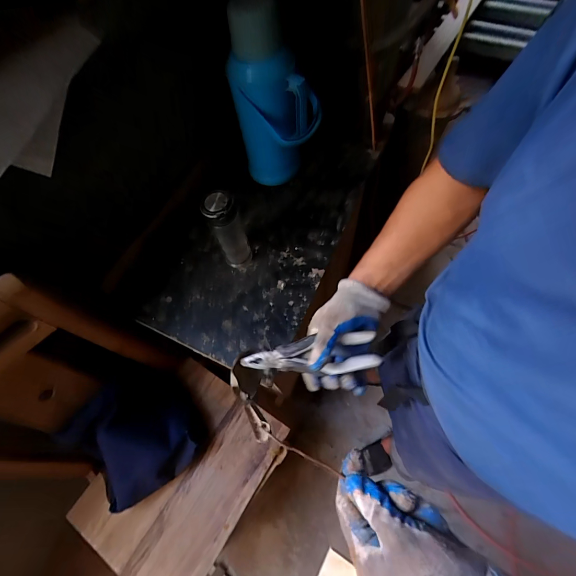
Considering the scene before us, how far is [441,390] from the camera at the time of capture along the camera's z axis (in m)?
0.34

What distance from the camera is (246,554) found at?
3.460 feet

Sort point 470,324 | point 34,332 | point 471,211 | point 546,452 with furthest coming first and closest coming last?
point 34,332
point 471,211
point 470,324
point 546,452

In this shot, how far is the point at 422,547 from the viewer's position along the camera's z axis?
24.5cm

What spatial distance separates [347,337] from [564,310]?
0.24 m

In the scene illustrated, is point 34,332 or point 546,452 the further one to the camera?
point 34,332

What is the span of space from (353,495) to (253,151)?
0.71 meters

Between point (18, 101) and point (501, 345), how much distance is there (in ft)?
2.45

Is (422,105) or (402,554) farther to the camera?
(422,105)

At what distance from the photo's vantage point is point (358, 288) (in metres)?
0.41

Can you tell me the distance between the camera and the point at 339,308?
1.334 ft

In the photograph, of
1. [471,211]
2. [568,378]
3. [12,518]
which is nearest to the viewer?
[568,378]

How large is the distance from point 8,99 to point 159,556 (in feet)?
3.30

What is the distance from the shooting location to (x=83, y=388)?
66.1cm

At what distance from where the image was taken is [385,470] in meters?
1.12

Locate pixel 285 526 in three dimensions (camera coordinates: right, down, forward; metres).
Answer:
(-0.010, 0.844, 1.075)

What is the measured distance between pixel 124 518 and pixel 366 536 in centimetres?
79.6

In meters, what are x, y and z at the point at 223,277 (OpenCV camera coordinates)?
(-0.156, -0.026, 0.721)

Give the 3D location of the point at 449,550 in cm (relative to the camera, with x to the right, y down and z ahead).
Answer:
(13.0, 21.1, 24.7)

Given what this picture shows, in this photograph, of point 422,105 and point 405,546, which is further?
point 422,105

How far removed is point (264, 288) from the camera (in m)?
0.71

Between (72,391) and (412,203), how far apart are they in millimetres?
754

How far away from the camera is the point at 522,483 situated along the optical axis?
269 millimetres
